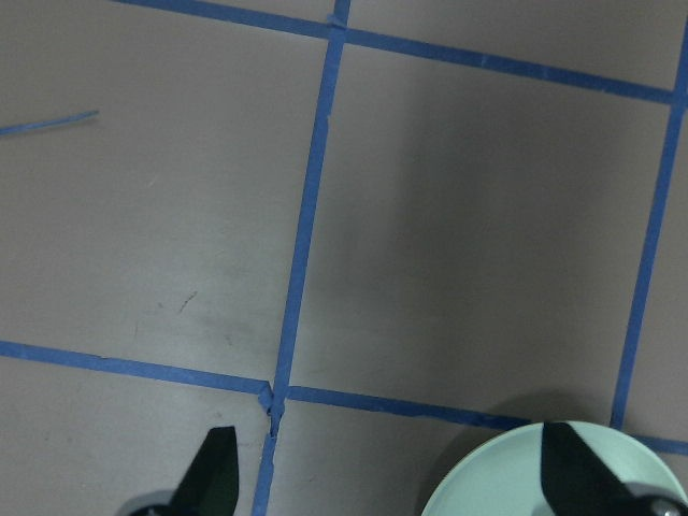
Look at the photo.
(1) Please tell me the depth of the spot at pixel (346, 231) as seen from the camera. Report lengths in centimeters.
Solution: 34
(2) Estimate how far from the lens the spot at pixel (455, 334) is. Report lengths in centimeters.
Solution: 34
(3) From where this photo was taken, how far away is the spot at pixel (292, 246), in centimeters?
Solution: 33
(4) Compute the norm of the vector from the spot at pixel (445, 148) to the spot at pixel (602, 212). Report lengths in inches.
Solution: 5
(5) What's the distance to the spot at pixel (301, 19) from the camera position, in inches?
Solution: 13
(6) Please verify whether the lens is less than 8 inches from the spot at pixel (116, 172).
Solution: No.
